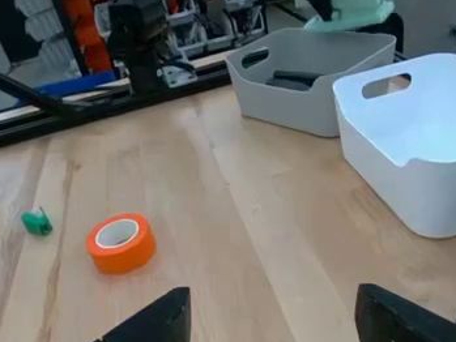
(1) What's the actual width across the orange tape roll at x=120, y=239 (centimetres)? Tell me briefly.
Solution: I'd estimate 5.6 centimetres.
(2) Roughly how far is the white bin at x=429, y=135 from the orange tape roll at x=120, y=239 in the actual scene (centimetres)? Tell me briefly.
Solution: Approximately 35.5 centimetres.
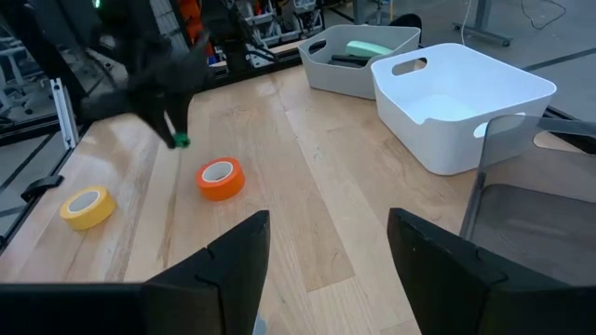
(3) Roughly how far is the orange tape roll at x=220, y=175 from the yellow roll at x=89, y=206 in the actual scene (centimetres)? Tell me briefly.
Solution: Approximately 17.4 centimetres.
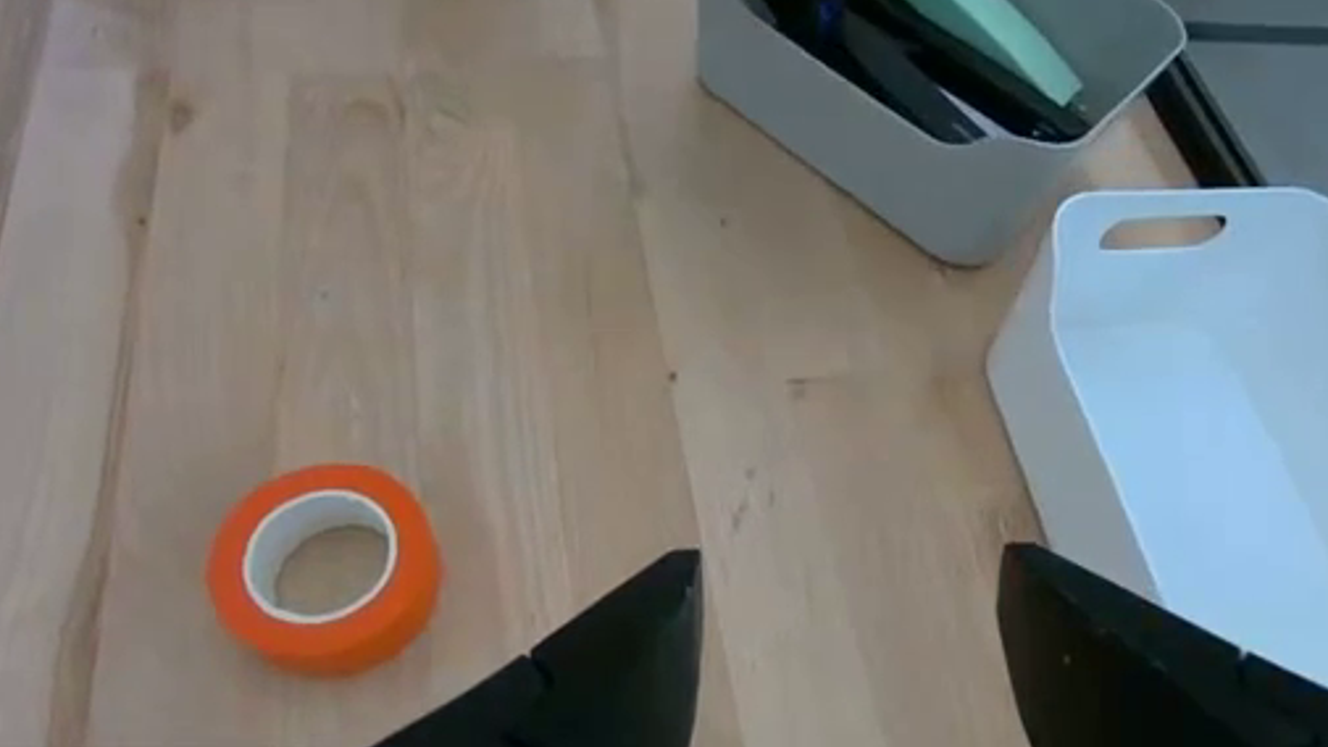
(4) Roughly how far is the white bin at x=1274, y=472 from the orange tape at x=316, y=498 in the actual scene (centimetres)? Tell me briefly.
Solution: Approximately 36.9 centimetres.
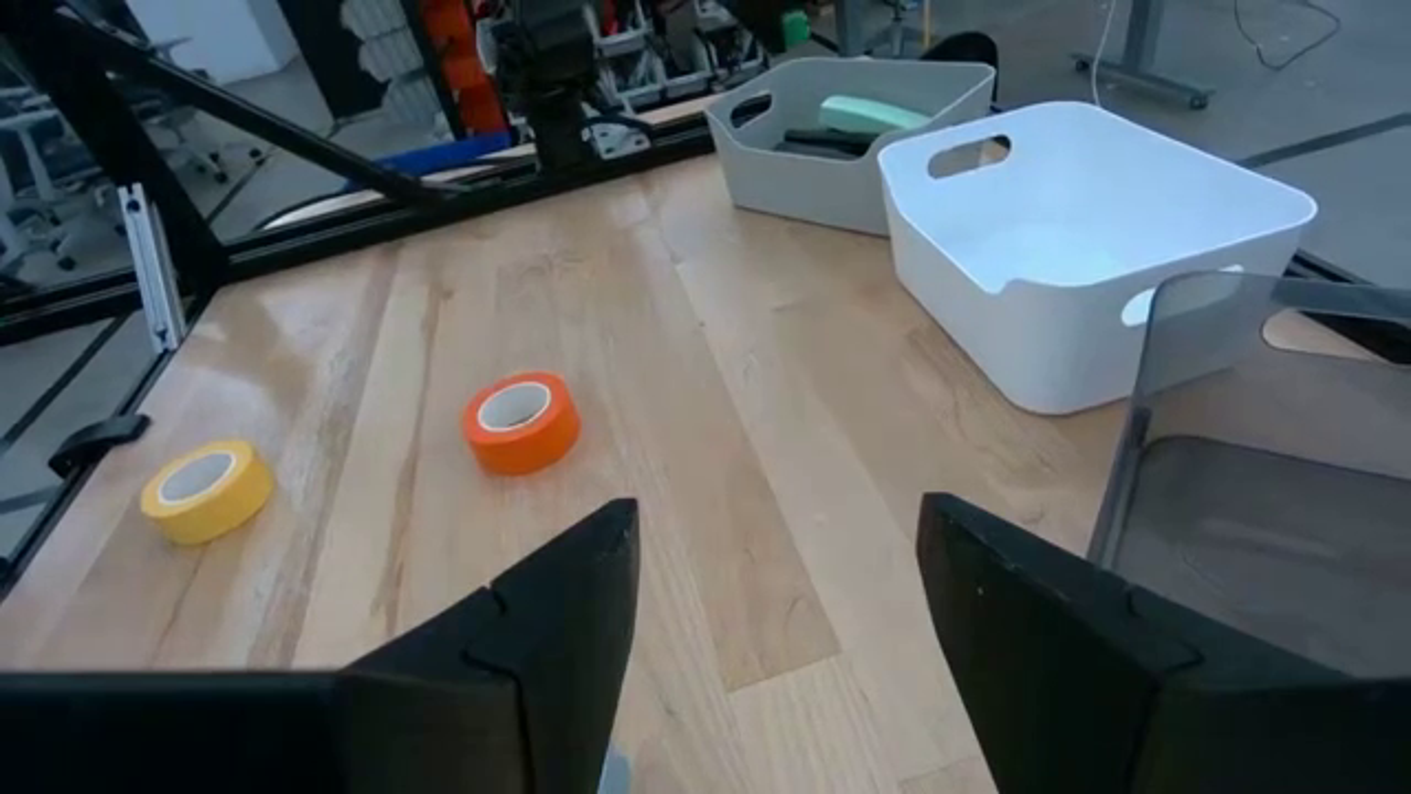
(5) Roughly how far is the orange tape roll at x=521, y=415 from the yellow roll at x=208, y=488 in the actual scene (centimetres)? Tell me briefly.
Solution: Approximately 17.5 centimetres.
